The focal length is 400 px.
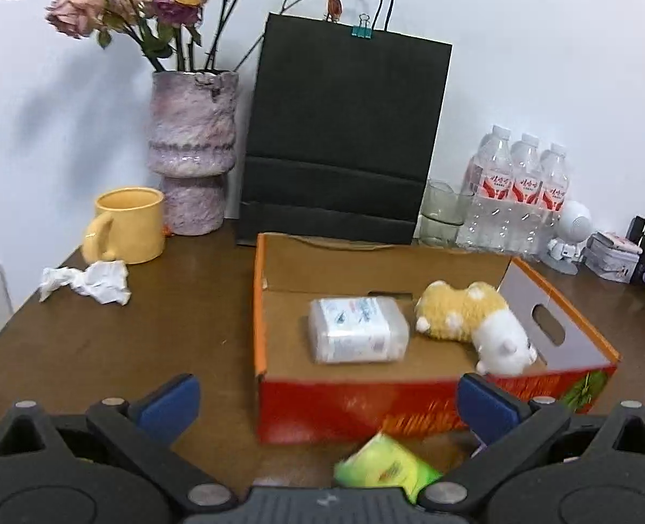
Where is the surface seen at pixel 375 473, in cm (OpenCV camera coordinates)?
(3.5, 14.0, 24.1)

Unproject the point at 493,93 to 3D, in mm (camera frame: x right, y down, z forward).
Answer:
(294, -294, 612)

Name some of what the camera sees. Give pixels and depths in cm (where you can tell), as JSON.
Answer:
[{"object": "yellow-and-white plush toy", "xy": [475, 327], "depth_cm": 39.5}, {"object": "black paper bag", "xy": [341, 137], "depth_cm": 53.3}, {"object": "open red-and-orange cardboard box", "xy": [438, 405], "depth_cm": 27.1}, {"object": "green packet", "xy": [384, 466], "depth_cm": 24.7}, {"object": "clear wipes pack", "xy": [357, 329]}]

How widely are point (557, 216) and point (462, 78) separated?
30.7 cm

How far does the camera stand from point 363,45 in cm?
48.6

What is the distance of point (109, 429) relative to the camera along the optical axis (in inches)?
2.98

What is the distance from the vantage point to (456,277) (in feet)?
1.64

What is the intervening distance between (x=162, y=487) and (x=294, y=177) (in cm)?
51.5

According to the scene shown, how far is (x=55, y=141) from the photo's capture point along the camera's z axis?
60.7 centimetres

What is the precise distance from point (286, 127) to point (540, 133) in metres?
0.47

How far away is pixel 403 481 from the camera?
236 millimetres

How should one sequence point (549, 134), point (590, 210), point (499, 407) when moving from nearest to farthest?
point (499, 407), point (549, 134), point (590, 210)

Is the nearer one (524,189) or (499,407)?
(499,407)

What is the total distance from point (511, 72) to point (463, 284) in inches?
15.75

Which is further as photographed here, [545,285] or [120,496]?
[545,285]

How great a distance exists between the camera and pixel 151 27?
46.4 centimetres

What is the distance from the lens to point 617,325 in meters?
0.52

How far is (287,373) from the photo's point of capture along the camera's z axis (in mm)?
350
